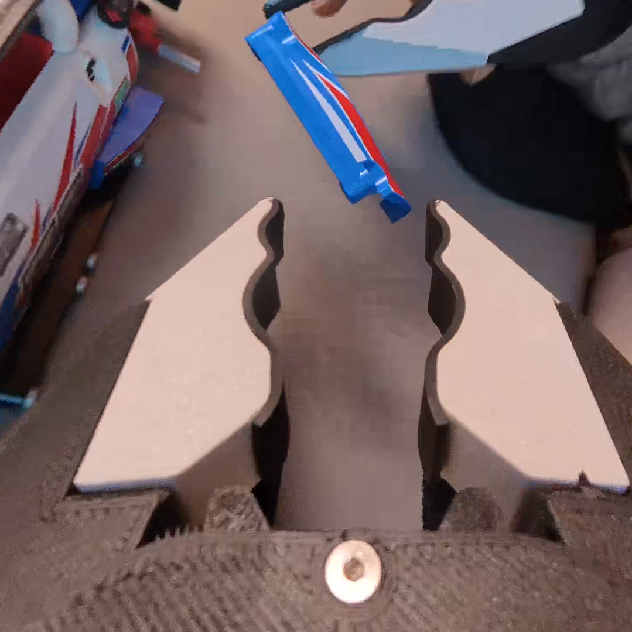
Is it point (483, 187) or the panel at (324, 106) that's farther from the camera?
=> Looks like point (483, 187).
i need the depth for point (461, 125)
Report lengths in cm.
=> Estimated at 24.9 cm.
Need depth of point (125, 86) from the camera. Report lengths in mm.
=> It's 134 mm away.
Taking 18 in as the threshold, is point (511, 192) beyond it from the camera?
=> No.
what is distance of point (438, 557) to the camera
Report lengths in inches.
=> Its depth is about 2.2 in.
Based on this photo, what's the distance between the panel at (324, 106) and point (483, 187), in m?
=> They're about 0.176 m apart.
